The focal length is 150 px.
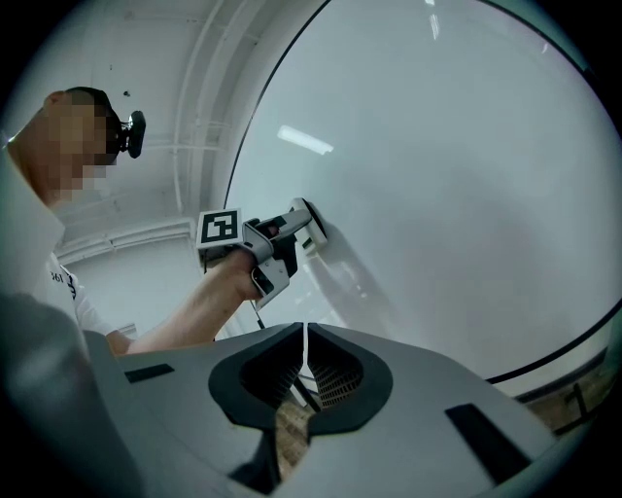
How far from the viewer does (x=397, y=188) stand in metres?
0.180

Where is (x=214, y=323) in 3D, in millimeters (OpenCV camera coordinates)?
(-142, 107, 177)

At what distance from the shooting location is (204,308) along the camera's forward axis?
6.75 inches

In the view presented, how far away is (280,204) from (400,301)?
337mm

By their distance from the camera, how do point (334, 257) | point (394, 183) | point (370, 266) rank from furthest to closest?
point (334, 257)
point (370, 266)
point (394, 183)

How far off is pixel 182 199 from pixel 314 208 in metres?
2.700

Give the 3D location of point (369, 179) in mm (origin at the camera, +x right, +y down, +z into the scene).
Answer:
(88, -107, 203)

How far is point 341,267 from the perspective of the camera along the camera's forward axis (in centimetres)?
27.9

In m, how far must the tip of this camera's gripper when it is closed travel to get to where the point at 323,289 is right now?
0.227

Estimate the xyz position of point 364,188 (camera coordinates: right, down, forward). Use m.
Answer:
(0.082, -0.096, 0.213)

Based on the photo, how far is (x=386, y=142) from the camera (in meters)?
0.170

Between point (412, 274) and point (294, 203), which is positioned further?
point (294, 203)

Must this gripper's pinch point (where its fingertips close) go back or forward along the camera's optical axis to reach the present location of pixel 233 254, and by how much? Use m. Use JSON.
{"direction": "forward", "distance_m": 0.097}

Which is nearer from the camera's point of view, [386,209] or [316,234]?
[386,209]

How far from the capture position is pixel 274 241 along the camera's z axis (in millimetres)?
234

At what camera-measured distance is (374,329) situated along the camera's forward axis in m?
0.254

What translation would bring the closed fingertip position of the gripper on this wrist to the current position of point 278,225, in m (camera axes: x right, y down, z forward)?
(-0.047, -0.092, 0.124)

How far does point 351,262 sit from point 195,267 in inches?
95.32

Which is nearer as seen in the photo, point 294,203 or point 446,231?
point 446,231

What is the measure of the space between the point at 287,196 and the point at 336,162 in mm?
150

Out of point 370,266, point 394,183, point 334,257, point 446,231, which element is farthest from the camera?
point 334,257

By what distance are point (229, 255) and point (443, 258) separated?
0.992ft

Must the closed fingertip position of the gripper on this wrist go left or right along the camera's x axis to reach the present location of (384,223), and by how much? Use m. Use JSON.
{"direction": "right", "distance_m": 0.115}

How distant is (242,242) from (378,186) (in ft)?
0.703

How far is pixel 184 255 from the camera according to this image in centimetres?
182.3

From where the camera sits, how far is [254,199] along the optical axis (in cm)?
45.0

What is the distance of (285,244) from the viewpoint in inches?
10.09
